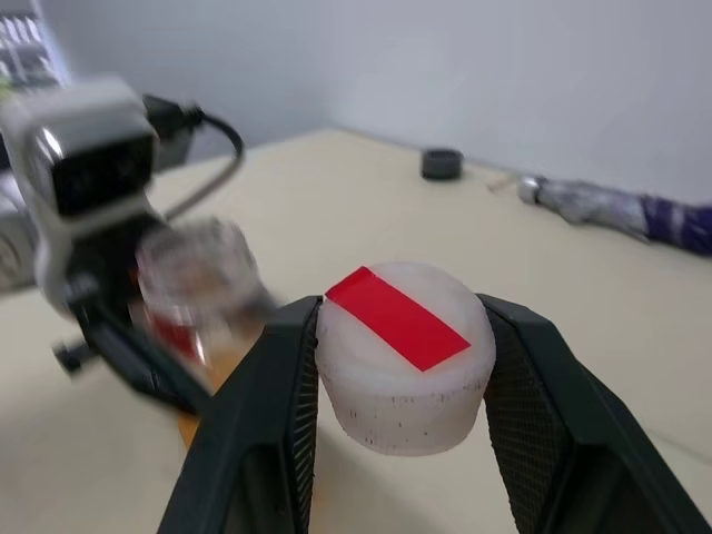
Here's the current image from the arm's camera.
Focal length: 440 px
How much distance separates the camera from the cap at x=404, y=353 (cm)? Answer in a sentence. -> The cap at x=404, y=353 has a depth from the camera of 8.0 centimeters.
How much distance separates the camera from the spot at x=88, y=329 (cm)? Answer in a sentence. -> The spot at x=88, y=329 has a depth from the camera of 18.1 centimeters.
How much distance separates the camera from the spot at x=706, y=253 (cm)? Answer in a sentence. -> The spot at x=706, y=253 has a depth from the camera of 45.4 centimeters.
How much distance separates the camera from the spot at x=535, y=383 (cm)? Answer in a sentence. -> The spot at x=535, y=383 has a depth from the camera of 6.7 centimeters.
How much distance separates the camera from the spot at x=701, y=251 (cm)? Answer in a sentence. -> The spot at x=701, y=251 has a depth from the camera of 45.7 centimeters.
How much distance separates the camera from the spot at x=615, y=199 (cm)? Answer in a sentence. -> The spot at x=615, y=199 has a depth from the camera of 51.0 centimeters.
